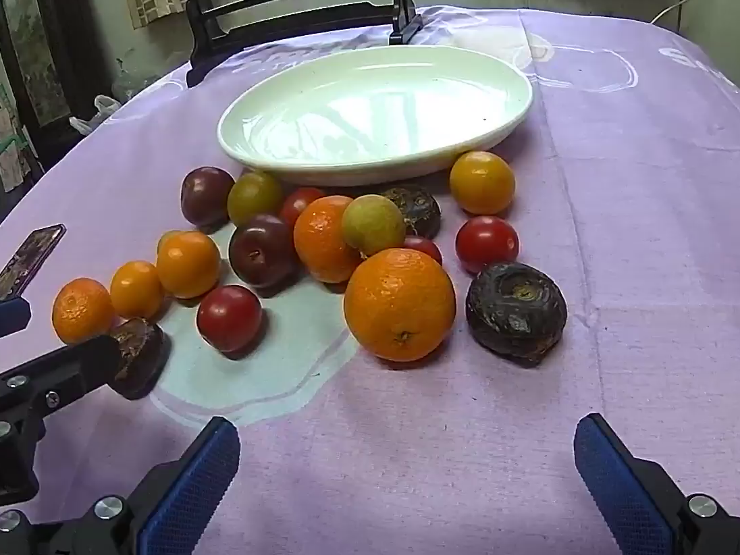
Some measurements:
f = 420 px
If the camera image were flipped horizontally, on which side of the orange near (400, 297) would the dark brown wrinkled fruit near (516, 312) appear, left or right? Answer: Left.
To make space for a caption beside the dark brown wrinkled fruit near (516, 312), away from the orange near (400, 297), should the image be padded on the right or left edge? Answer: Right.
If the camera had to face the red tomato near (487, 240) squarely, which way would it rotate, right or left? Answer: Right.
